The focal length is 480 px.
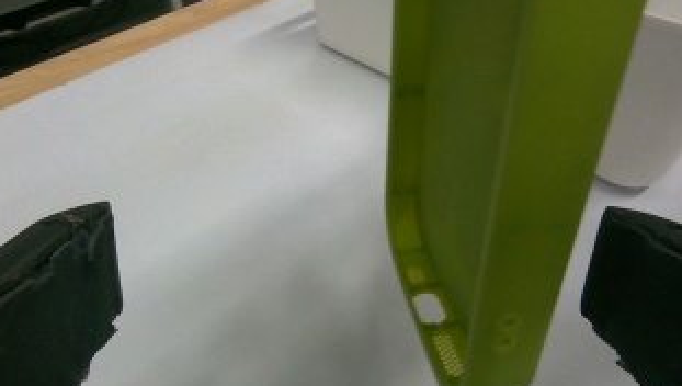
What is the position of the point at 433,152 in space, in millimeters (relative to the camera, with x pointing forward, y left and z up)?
(139, -26, 12)

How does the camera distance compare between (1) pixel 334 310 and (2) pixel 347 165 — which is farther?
(2) pixel 347 165

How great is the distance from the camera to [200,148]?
11.95 inches

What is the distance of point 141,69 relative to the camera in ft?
1.246

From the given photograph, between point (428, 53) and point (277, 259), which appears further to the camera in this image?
point (277, 259)

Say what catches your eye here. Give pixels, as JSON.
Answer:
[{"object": "case", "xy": [487, 207]}]

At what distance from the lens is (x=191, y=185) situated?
27.8 centimetres

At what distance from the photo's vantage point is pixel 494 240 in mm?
73

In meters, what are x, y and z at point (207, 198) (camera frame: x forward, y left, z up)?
(0.270, 0.077, -0.003)

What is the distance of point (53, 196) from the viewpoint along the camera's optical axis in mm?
272

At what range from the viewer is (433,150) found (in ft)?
0.456

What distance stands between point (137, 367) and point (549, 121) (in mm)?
193

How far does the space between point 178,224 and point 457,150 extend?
0.180 meters

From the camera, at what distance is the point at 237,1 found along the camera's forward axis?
51.3 centimetres

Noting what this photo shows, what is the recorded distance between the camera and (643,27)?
21.6 centimetres

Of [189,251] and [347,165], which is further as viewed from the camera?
[347,165]

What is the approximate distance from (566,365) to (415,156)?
0.118 m

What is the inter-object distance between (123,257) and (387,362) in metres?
0.142
